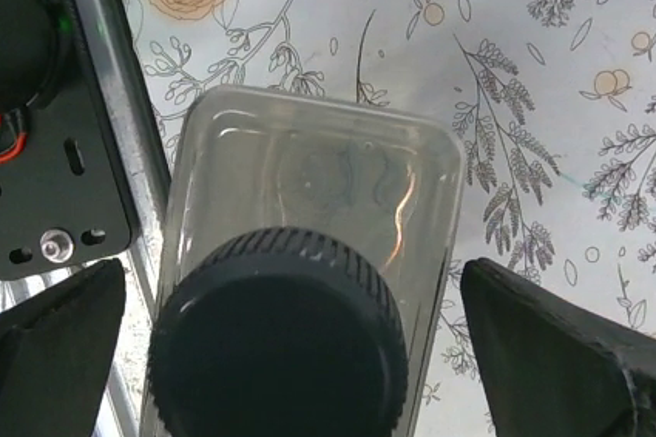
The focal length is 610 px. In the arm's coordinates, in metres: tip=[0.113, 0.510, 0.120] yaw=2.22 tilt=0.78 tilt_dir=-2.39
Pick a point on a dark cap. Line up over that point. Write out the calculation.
Dark cap: pixel (280, 359)
Going straight down, the gripper lands at: (294, 270)
Offset right in the image ≈ 0.007 m (measured in the arm's xy plane; from this camera angle, the point appears left of the landing spot)
Offset up in the image ≈ 0.005 m (measured in the arm's xy plane; from this camera angle, the point appears below the landing spot)
Image right, in the arm's axes = (cos(yaw), sin(yaw)) = (cos(2.22), sin(2.22)) = (-0.605, 0.797)
Image up, in the arm's axes = (-sin(yaw), cos(yaw)) = (-0.797, -0.605)
Move = offset right × image right + offset up × image up = 0.007 × (-0.605, 0.797) + 0.005 × (-0.797, -0.605) = (-0.008, 0.003) m
New position = tip + move = (0.113, 0.510) + (-0.008, 0.003) = (0.105, 0.513) m
Length of the move = √((-0.008)² + 0.003²) = 0.009 m
Lined up before the move (within 0.02 m)? 0.009 < 0.02, so yes
